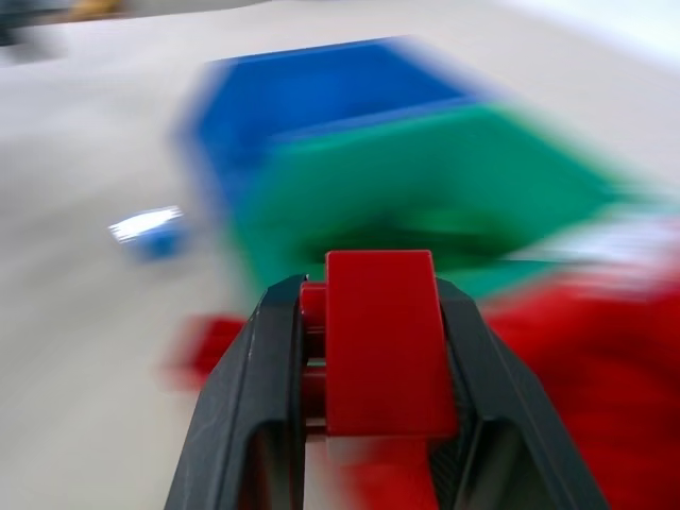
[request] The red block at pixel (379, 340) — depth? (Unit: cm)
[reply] 6.9 centimetres
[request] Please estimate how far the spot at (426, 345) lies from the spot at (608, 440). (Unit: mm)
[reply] 160 millimetres
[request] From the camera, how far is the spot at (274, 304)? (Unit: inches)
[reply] 3.0 inches
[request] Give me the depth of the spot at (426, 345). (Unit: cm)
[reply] 6.7 centimetres
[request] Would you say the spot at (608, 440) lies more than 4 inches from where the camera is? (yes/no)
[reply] yes
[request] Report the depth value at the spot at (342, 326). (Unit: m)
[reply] 0.070 metres
